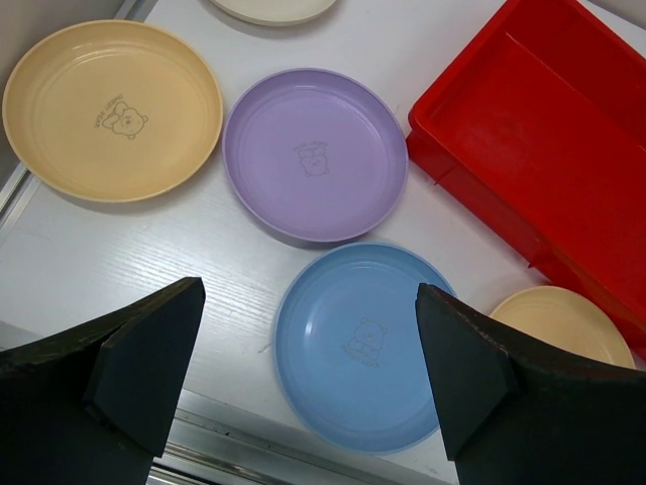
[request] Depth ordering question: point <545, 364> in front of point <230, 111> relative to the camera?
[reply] yes
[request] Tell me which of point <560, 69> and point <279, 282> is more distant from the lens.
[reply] point <560, 69>
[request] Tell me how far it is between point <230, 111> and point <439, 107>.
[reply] 24.9 cm
